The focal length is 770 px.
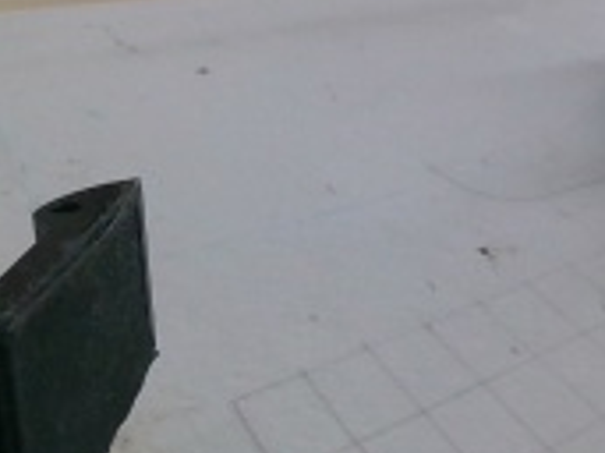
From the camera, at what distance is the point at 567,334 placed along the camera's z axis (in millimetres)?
214

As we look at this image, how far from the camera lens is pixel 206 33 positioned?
0.369m

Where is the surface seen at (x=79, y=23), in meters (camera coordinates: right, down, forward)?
(-0.105, -0.096, 0.365)

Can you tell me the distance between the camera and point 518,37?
1.338ft

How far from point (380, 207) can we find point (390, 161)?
0.032 metres

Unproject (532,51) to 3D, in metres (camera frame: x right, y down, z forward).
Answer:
(0.121, -0.092, 0.393)

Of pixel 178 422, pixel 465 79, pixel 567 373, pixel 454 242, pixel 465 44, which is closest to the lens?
pixel 178 422

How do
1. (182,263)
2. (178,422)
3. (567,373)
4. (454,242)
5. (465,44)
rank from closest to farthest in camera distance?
(178,422) < (567,373) < (182,263) < (454,242) < (465,44)

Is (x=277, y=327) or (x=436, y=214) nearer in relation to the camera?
(x=277, y=327)

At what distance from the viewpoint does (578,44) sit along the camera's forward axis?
40.6cm

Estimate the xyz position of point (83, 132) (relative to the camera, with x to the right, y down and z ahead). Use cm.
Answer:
(-7.9, -3.4, 28.2)

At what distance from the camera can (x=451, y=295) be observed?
22.4 cm

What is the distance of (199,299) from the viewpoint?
21.5 cm

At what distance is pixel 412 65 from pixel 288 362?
0.672 feet

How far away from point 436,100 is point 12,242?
18.6 centimetres

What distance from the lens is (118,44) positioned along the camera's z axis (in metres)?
0.349

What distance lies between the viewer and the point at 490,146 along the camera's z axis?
0.989ft

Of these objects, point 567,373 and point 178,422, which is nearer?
point 178,422

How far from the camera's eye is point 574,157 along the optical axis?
301 mm

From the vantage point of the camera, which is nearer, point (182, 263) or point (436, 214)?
point (182, 263)

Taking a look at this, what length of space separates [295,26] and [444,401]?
0.816 ft

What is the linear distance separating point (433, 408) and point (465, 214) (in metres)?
0.090

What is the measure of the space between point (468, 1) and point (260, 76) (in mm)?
177
